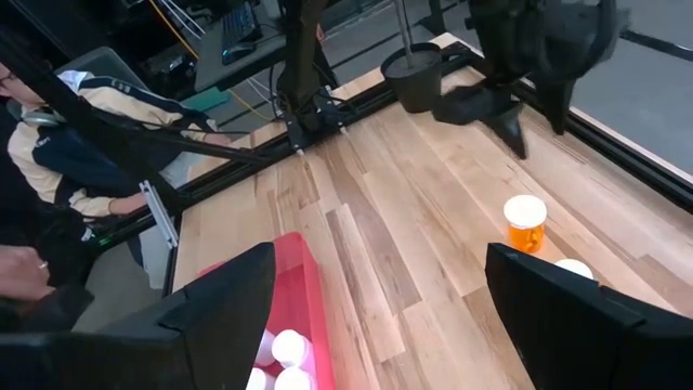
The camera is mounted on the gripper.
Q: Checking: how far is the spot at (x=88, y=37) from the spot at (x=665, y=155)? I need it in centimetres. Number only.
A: 333.4
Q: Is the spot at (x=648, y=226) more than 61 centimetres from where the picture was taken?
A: No.
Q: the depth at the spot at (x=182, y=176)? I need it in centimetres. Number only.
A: 90.7
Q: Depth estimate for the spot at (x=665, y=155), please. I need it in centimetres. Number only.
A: 137.4
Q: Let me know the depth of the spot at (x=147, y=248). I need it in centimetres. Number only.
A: 126.6
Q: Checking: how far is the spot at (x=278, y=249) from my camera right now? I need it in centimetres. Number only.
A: 53.5
